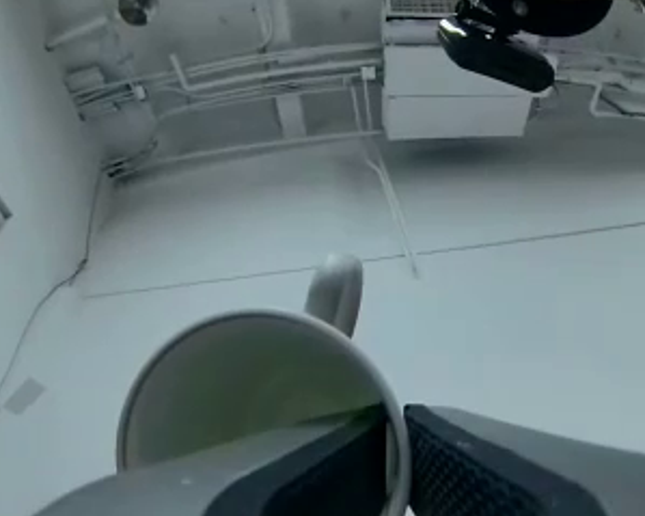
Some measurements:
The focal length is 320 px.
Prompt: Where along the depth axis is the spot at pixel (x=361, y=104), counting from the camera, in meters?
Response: 1.873m

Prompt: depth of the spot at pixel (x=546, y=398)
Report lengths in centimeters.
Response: 86.9cm

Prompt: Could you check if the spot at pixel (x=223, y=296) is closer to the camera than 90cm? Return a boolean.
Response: false

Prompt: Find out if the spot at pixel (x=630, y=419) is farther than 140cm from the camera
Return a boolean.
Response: false

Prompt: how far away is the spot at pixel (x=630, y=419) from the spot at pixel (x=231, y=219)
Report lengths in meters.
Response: 1.972m

